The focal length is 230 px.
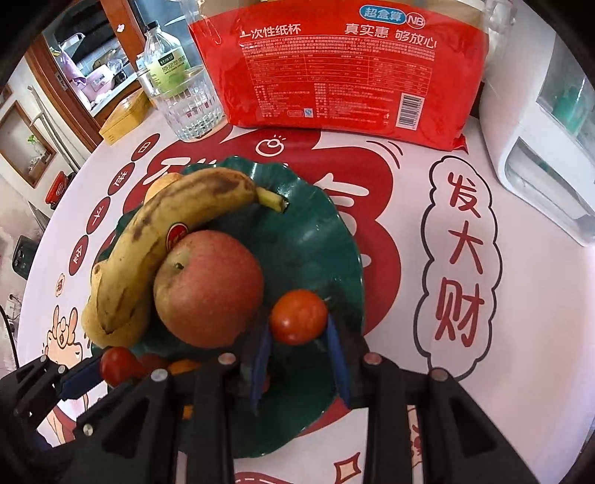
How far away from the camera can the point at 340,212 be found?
178 mm

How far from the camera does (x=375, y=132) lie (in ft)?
0.658

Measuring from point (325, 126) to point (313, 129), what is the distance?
0.071 ft

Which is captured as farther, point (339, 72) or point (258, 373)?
point (339, 72)

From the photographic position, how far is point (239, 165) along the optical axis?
0.179 meters

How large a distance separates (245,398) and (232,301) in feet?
0.171

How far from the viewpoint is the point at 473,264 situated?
0.145 meters

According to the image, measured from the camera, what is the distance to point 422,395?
0.063 m

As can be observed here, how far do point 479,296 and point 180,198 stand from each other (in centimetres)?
22.2

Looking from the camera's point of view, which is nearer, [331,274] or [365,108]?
[331,274]

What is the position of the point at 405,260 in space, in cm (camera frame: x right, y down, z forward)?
(7.9, 0.3, 15.6)

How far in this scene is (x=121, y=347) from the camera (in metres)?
0.096

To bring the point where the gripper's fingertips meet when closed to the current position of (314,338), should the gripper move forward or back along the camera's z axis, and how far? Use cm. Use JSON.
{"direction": "back", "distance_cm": 1.9}

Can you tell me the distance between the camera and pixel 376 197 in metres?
0.180

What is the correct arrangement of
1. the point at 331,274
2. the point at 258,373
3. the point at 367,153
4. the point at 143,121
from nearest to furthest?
the point at 258,373 < the point at 331,274 < the point at 367,153 < the point at 143,121

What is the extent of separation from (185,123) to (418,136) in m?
0.283

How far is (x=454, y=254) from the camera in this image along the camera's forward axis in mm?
151

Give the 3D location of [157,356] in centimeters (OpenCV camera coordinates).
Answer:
(-9.7, 6.9, 12.3)

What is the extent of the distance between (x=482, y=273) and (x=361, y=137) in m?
0.178

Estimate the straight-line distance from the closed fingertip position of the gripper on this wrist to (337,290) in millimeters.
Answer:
28

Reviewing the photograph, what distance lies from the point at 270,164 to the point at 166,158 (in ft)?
0.602

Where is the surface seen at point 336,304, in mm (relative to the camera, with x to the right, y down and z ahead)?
(22, 28, 129)

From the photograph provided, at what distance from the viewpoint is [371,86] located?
5.96 inches

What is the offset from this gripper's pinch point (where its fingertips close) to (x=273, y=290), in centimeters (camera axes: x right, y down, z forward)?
(-1.8, -1.4, 2.0)

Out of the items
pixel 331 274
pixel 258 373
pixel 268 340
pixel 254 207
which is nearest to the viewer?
pixel 258 373

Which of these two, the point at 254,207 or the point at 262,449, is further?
the point at 254,207

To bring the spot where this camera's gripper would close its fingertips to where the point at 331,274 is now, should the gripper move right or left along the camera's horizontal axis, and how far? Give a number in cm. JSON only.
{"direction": "right", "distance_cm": 1.9}
